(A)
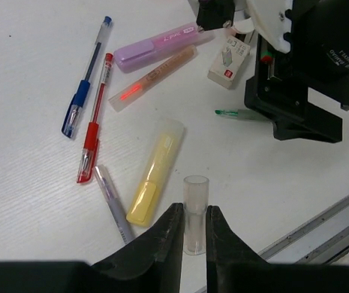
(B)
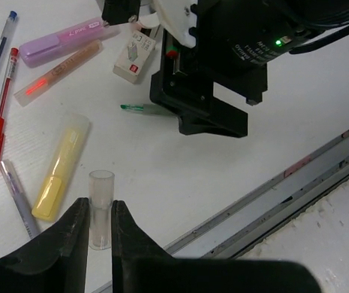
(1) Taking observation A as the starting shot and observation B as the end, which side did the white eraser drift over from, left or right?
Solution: Right
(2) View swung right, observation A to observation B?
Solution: Yes
